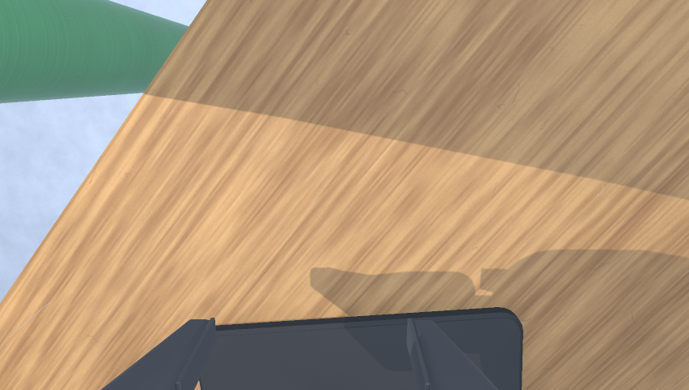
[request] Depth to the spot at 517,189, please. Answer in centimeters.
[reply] approximately 20.0 cm
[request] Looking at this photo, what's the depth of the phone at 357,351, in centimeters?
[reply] approximately 21.1 cm
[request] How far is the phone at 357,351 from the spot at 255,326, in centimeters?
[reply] approximately 4.9 cm
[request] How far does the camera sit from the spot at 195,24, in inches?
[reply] approximately 7.2 in
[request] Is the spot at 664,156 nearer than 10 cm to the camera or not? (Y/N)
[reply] N
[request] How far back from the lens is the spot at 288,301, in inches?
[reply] approximately 8.4 in
